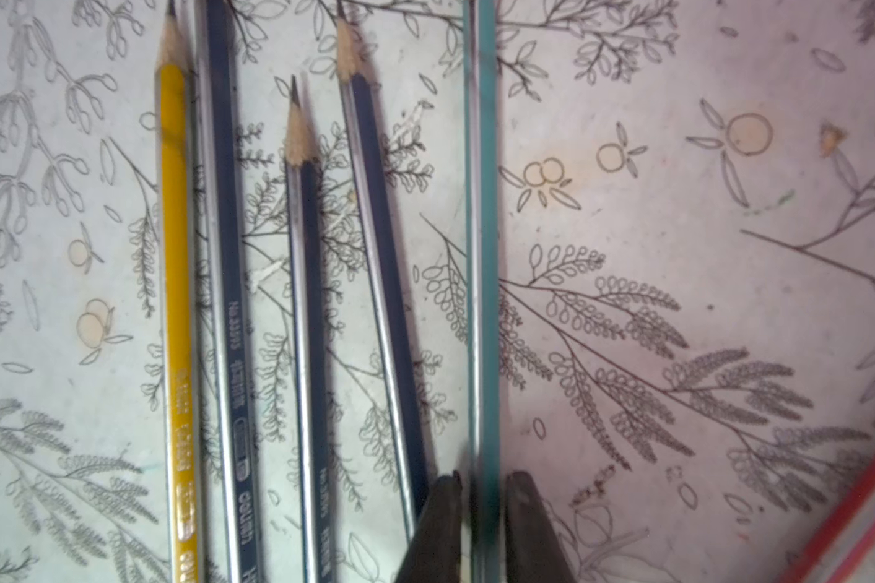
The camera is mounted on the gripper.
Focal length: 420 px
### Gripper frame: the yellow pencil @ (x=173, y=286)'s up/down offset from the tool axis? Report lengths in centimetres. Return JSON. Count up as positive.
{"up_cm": 3.7}

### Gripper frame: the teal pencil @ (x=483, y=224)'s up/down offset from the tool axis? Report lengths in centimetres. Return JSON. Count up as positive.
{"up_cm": 5.4}

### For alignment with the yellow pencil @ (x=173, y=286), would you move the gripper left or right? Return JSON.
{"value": "left"}

